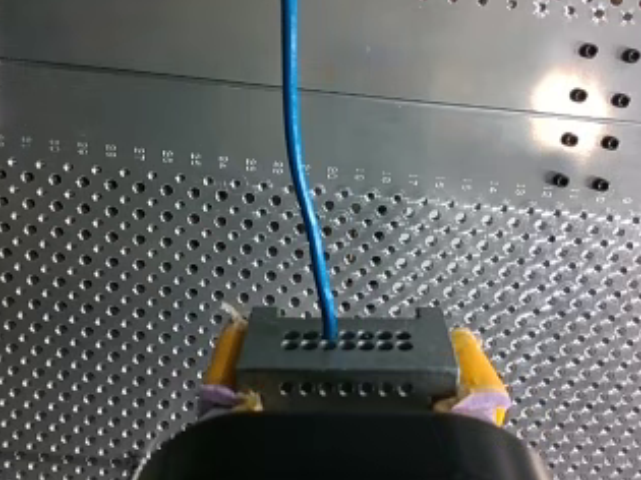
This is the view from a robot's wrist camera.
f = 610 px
<question>How far is the counter at (60, 300) from me, looking through this camera? (in inches) Number only.</question>
<answer>19.0</answer>
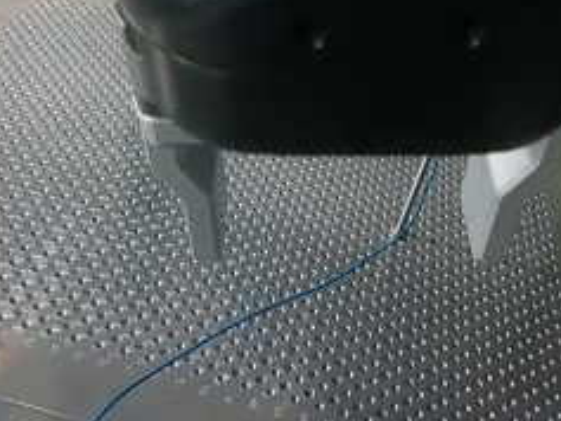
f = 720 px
<question>How far is point (200, 370) from me, looking through this camera? (in inches) Number only.</question>
<answer>22.4</answer>
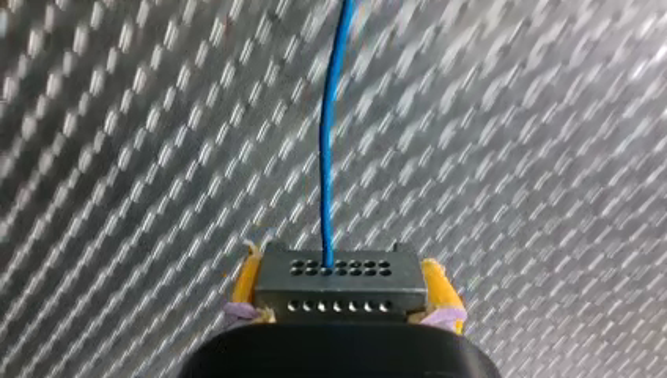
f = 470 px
<question>How far is point (118, 68) from me, looking through this camera? (in inches) Number only.</question>
<answer>8.4</answer>
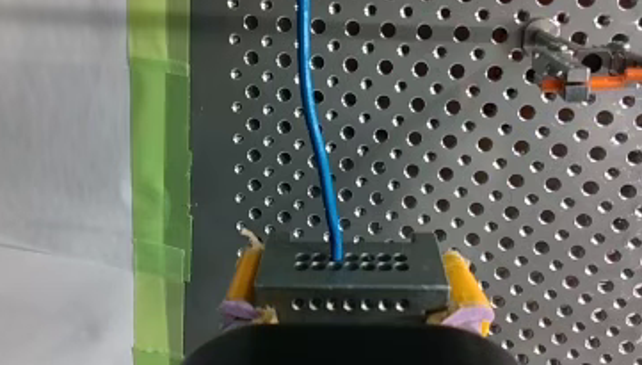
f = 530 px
<question>How far is the green tape at (157, 137) from me, looking through this camera? (in inches) Number only.</question>
<answer>14.0</answer>
